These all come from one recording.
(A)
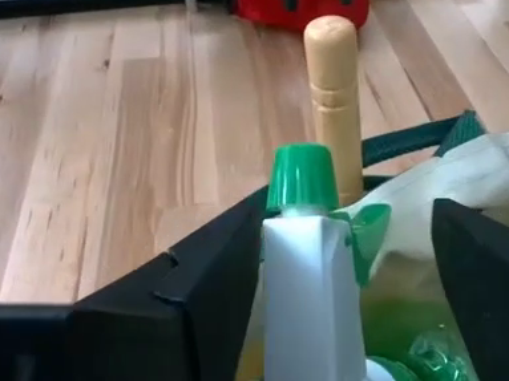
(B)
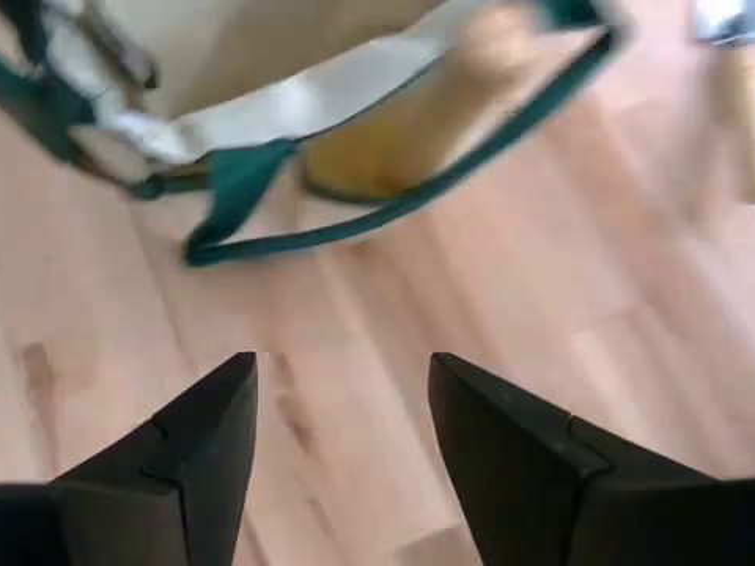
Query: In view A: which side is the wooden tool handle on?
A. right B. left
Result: A.
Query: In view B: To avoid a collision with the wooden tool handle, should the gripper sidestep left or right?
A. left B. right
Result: A.
